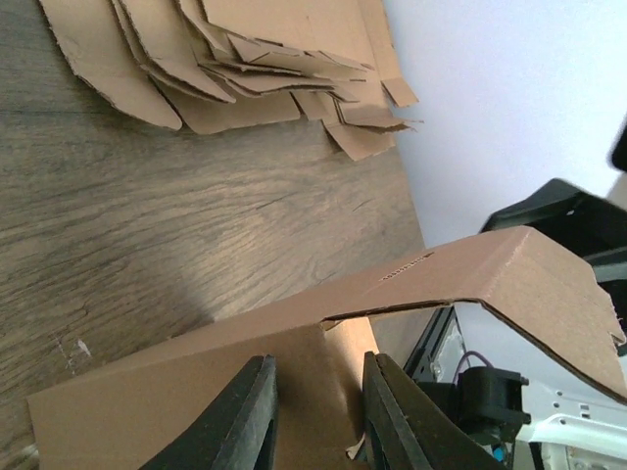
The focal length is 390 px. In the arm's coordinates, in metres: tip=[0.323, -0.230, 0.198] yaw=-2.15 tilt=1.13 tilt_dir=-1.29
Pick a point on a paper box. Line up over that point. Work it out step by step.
Paper box: pixel (110, 418)
Going straight down, the gripper lands at: (304, 377)
Error right in the image ≈ 0.007 m (measured parallel to the ground, though from here the point appears left of the landing spot)
Error up in the image ≈ -0.017 m
Image right, in the arm's axes = (cos(yaw), sin(yaw)) = (cos(-2.15), sin(-2.15)) = (-0.547, -0.837)
Image up, in the arm's axes = (-sin(yaw), cos(yaw)) = (0.837, -0.547)
Move = error right × image right + error up × image up = 0.007 × (-0.547, -0.837) + (-0.017) × (0.837, -0.547) = (-0.018, 0.003) m
Target = tip + move = (0.323, -0.230) + (-0.018, 0.003) = (0.305, -0.227) m
Length of the move = √((-0.018)² + 0.003²) = 0.018 m
Lined up before moving (within 0.02 m)? 0.018 < 0.02, so yes
